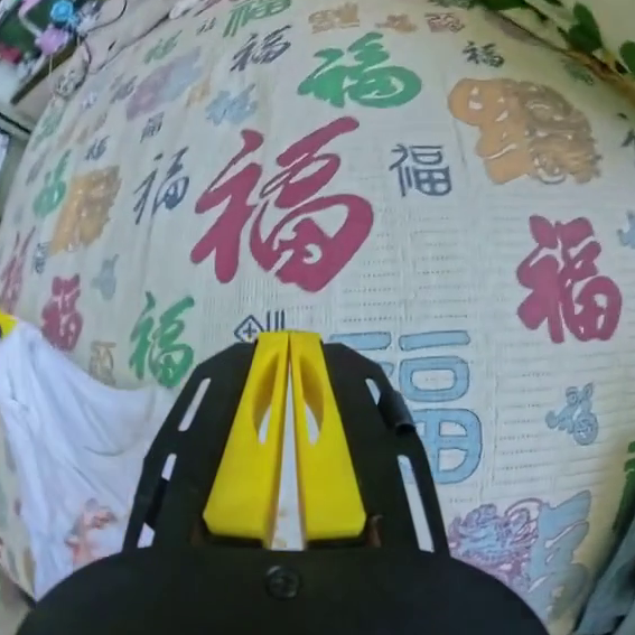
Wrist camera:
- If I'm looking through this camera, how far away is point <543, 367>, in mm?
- Approximately 241 mm
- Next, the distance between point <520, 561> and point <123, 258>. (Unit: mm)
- Approximately 584 mm
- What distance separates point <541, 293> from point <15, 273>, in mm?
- Approximately 925 mm
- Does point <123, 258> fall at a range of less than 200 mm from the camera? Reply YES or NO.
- NO
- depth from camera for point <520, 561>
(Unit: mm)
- Approximately 203 mm
